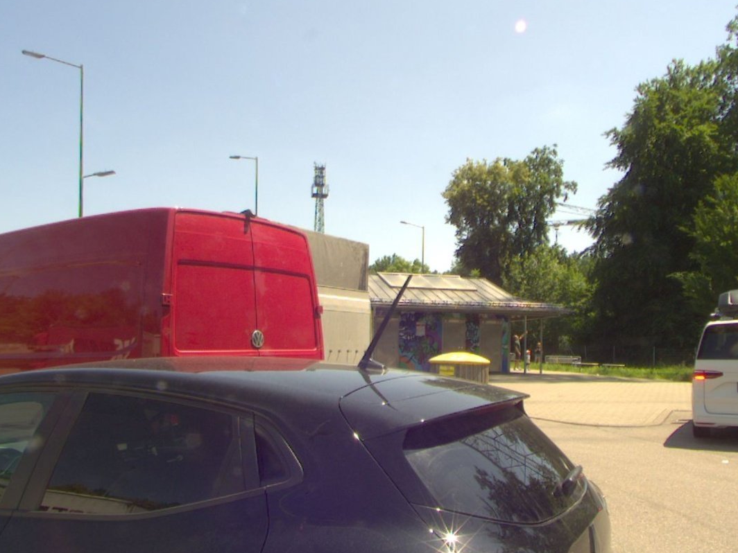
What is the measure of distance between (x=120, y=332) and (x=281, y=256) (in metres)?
1.48

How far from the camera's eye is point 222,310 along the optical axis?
5255mm

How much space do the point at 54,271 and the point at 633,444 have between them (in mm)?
8455

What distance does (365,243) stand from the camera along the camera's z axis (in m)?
9.66

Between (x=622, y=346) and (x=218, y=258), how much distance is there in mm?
54875

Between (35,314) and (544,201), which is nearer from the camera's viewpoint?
(35,314)

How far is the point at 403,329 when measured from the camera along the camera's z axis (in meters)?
29.4

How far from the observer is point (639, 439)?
10923 mm

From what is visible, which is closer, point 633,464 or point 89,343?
point 89,343

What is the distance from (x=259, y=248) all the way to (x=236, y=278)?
36 centimetres

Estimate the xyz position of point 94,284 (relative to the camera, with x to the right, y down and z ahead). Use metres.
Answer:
(-2.16, 0.06, 5.38)

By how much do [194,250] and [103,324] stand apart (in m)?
0.93

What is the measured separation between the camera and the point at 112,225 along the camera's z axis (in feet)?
17.7

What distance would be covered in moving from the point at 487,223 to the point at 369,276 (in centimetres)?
5700

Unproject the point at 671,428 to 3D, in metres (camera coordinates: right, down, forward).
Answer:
(5.58, 2.70, 12.36)

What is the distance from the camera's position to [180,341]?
4.95 meters

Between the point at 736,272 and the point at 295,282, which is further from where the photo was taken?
the point at 736,272

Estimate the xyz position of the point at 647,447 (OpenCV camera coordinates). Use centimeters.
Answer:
(409, 242, 984)

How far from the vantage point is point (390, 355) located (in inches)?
1142

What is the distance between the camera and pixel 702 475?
764 cm

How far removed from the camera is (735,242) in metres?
31.4

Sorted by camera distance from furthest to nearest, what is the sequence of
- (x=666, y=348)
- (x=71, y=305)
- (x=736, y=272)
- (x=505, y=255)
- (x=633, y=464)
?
(x=505, y=255)
(x=666, y=348)
(x=736, y=272)
(x=633, y=464)
(x=71, y=305)

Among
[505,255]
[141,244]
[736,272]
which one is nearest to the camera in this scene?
[141,244]
